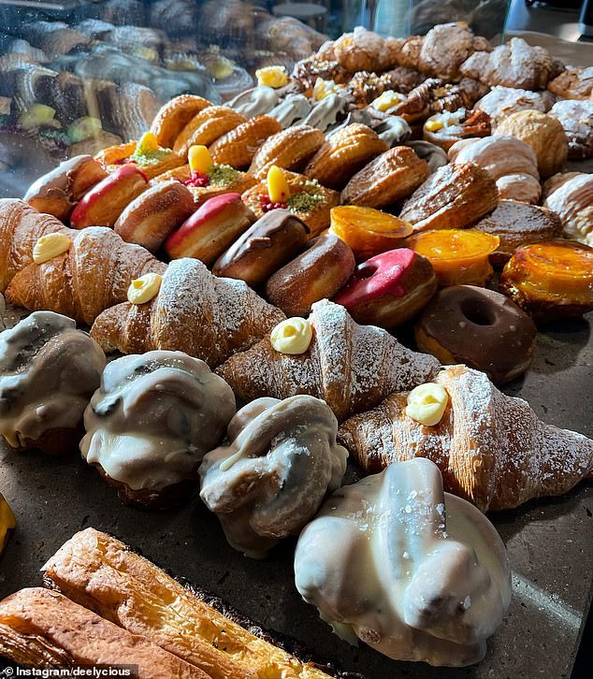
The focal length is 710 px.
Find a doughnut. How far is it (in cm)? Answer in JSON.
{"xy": [477, 332], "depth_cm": 52.4}
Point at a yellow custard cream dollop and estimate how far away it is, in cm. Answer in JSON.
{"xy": [292, 336], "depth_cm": 47.9}
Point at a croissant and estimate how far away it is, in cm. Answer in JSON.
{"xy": [331, 365], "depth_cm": 46.7}
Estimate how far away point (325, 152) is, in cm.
72.2
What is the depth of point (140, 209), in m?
0.61
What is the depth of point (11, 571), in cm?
41.0
